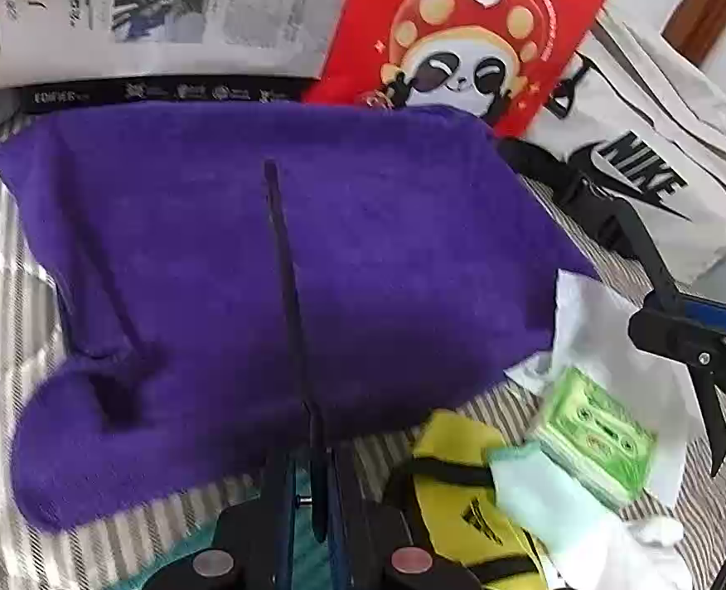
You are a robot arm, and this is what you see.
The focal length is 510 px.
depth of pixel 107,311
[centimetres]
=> 19.3 cm
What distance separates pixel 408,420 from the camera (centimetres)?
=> 23.5 cm
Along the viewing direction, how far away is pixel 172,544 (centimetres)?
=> 16.7 cm
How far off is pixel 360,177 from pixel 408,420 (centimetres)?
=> 18.6 cm
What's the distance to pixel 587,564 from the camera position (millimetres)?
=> 205 mm
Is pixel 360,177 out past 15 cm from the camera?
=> yes
